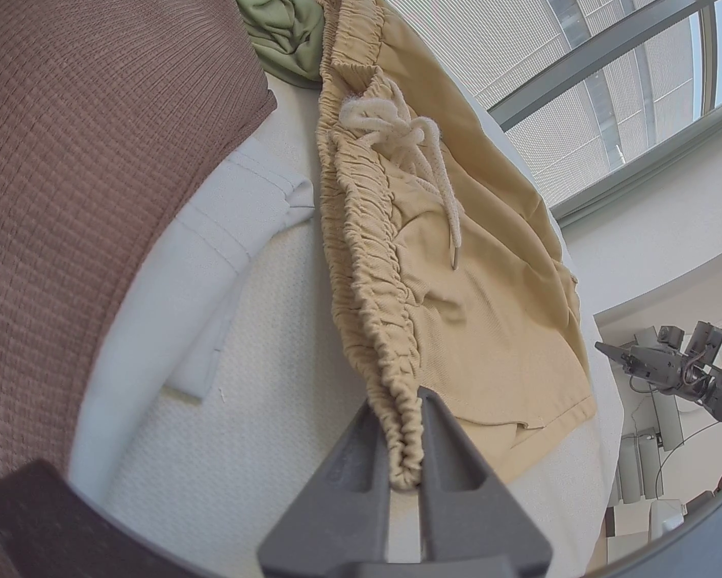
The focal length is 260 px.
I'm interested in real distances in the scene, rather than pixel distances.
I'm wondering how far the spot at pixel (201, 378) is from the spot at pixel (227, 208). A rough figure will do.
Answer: 5 cm
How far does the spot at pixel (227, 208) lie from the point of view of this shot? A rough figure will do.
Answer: 7 cm
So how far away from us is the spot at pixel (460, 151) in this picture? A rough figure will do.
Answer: 17 cm
